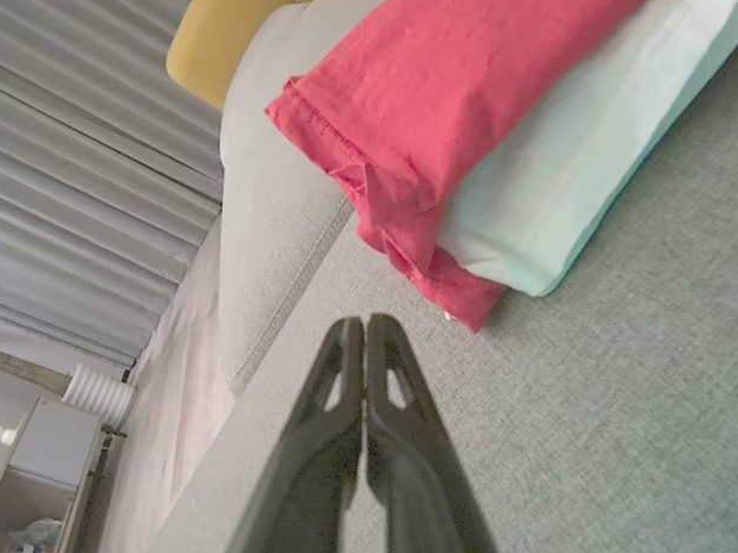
Input: How far away does the point at (x=223, y=507) sit from the point where this was shot? [inches]
Output: Roughly 14.0 inches
Input: Can you tell how far the point at (x=683, y=336) is from the camera? [inches]
Output: Roughly 6.0 inches
Input: Camera-to-point at (x=81, y=228) range? [inches]
Output: Roughly 143.5 inches
